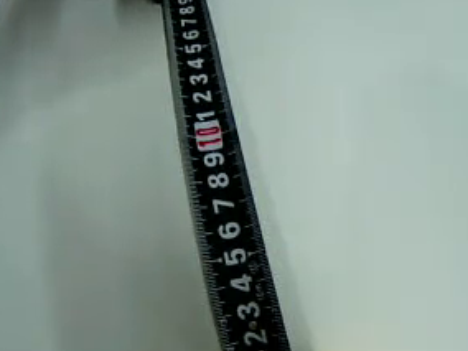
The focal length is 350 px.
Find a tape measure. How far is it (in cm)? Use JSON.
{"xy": [241, 289], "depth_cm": 11.7}
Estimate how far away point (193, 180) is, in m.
0.127
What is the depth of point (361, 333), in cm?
12.7
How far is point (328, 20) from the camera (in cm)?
16.3
